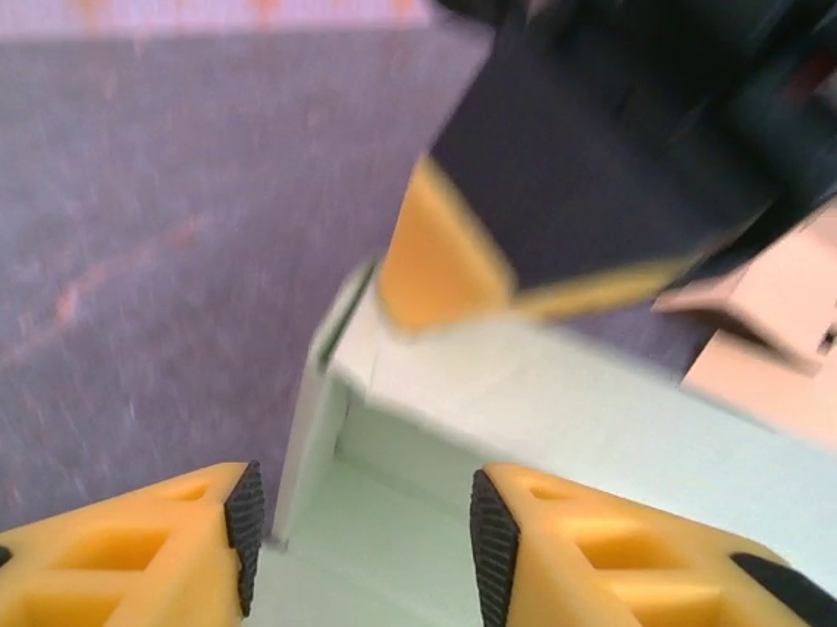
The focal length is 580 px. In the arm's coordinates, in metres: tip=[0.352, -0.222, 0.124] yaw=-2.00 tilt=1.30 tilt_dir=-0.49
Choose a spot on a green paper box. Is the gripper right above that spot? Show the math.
Green paper box: pixel (558, 422)
Where the gripper would land: below the picture
Error right in the picture ≈ 0.048 m
Error up in the picture ≈ 0.028 m
Picture right, in the arm's axes = (cos(yaw), sin(yaw)) = (cos(-2.00), sin(-2.00)) = (-0.416, -0.909)
Picture up, in the arm's axes = (-sin(yaw), cos(yaw)) = (0.909, -0.416)
Move = error right × picture right + error up × picture up = 0.048 × (-0.416, -0.909) + 0.028 × (0.909, -0.416) = (0.005, -0.055) m
New position = tip + move = (0.352, -0.222) + (0.005, -0.055) = (0.357, -0.277) m
Distance to move = √(0.005² + (-0.055)²) = 0.055 m
Lined up (within 0.02 m)? 0.055 ≥ 0.02, so no
